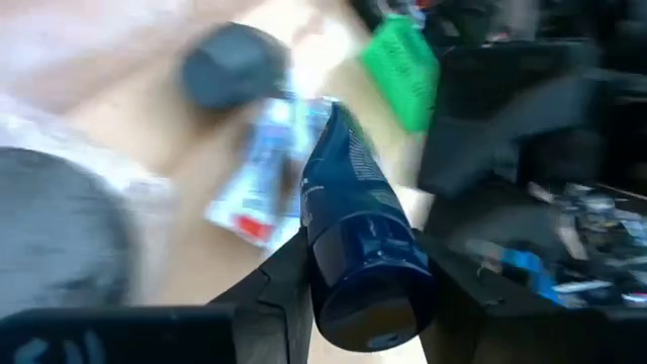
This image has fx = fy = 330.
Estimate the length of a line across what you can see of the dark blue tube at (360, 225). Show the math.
Physical size ~ 2.6 cm
Opposite edges: (308, 233), (406, 220)
Size in pixels = sqrt((406 - 308)**2 + (233 - 220)**2) = 99 px
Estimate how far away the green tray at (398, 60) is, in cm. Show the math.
Physical size ~ 7.8 cm
Opposite edges: (380, 90), (434, 55)
Size in pixels = sqrt((434 - 380)**2 + (90 - 55)**2) = 64 px
Distance = focal length * physical size / size in pixels = 330 * 7.8 / 64 = 40.2 cm
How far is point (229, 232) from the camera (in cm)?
17.6
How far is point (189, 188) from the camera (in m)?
0.17
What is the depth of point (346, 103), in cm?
33.8
